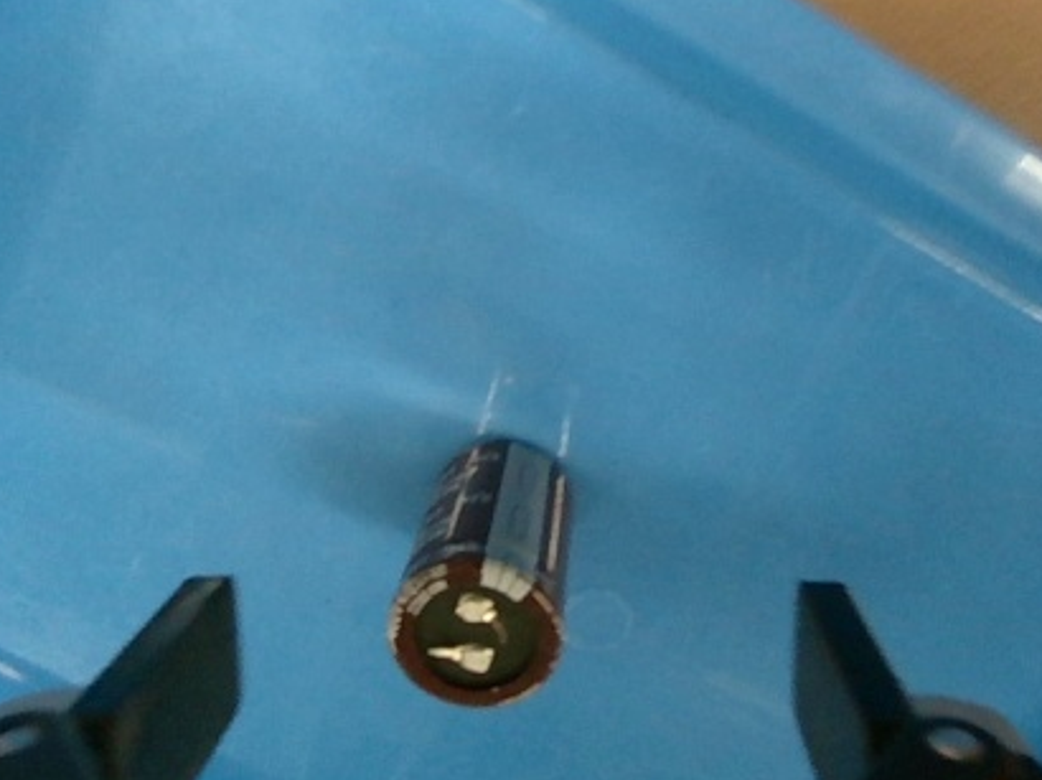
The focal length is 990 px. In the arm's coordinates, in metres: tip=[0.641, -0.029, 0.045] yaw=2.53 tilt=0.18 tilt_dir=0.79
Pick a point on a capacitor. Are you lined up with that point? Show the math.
Capacitor: pixel (489, 567)
Going straight down, the gripper lands at: (517, 625)
Gap right in the picture ≈ -0.005 m
Gap up in the picture ≈ 0.010 m
Picture right, in the arm's axes = (cos(yaw), sin(yaw)) = (cos(2.53), sin(2.53)) = (-0.819, 0.574)
Picture up, in the arm's axes = (-sin(yaw), cos(yaw)) = (-0.574, -0.819)
Move = gap right × picture right + gap up × picture up = -0.005 × (-0.819, 0.574) + 0.010 × (-0.574, -0.819) = (-0.002, -0.011) m
Goal = tip + move = (0.641, -0.029) + (-0.002, -0.011) = (0.639, -0.040) m
Distance to move = √((-0.002)² + (-0.011)²) = 0.011 m
Lined up (within 0.02 m)? 0.011 < 0.02, so yes
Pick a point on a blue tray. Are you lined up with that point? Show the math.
Blue tray: pixel (214, 156)
Going straight down, the gripper lands at: (517, 625)
Gap right in the picture ≈ -0.061 m
Gap up in the picture ≈ 0.075 m
Picture right, in the arm's axes = (cos(yaw), sin(yaw)) = (cos(2.53), sin(2.53)) = (-0.819, 0.574)
Picture up, in the arm's axes = (-sin(yaw), cos(yaw)) = (-0.574, -0.819)
Move = gap right × picture right + gap up × picture up = -0.061 × (-0.819, 0.574) + 0.075 × (-0.574, -0.819) = (0.007, -0.096) m
Goal = tip + move = (0.641, -0.029) + (0.007, -0.096) = (0.648, -0.125) m
Distance to move = √(0.007² + (-0.096)²) = 0.096 m
Lined up (within 0.02 m)? 0.096 ≥ 0.02, so no
